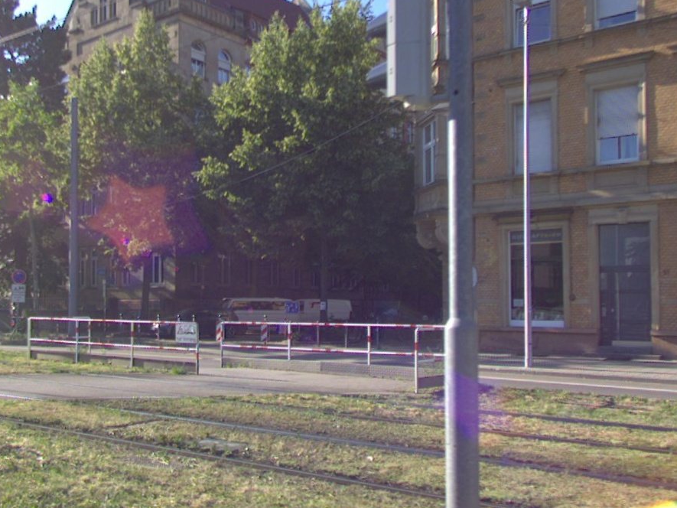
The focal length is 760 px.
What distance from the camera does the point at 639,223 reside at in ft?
73.1

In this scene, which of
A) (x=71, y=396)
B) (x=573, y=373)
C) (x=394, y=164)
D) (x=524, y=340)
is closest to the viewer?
(x=71, y=396)

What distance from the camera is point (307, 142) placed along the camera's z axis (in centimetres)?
2652

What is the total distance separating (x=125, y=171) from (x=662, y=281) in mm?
20324

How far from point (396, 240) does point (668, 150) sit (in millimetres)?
10827

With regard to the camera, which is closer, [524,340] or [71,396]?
[71,396]

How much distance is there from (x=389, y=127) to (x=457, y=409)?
20.7 m

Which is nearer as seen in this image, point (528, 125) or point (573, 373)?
point (573, 373)

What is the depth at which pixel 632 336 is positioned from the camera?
2223cm

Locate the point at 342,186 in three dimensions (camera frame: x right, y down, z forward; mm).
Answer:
(32, -2291, 27057)

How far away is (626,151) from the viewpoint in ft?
75.9

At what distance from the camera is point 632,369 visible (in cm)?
1898

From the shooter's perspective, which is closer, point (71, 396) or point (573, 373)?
point (71, 396)

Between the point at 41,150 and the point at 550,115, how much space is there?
19516 mm

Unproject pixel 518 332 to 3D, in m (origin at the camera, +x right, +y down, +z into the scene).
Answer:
(5.11, 2.26, 23.62)

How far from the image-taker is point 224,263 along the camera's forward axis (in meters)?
48.2

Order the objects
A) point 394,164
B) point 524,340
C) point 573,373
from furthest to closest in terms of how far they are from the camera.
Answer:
1. point 394,164
2. point 524,340
3. point 573,373

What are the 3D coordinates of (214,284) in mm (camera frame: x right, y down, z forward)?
(-7656, 1816, 46205)

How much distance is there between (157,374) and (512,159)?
13826 millimetres

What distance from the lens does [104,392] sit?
10.9 meters

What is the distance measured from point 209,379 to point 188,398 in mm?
2877

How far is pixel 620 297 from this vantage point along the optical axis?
22.4 metres

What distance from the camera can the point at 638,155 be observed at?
22386 millimetres
